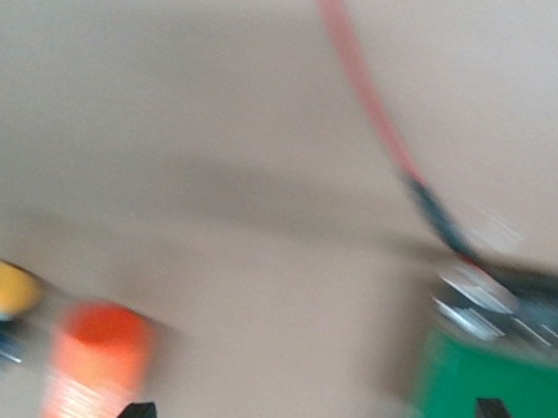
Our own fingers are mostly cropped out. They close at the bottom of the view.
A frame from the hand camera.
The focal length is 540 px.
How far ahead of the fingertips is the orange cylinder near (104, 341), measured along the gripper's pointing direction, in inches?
6.2
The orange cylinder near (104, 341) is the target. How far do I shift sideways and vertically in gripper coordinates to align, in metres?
left by 0.141, then down by 0.032
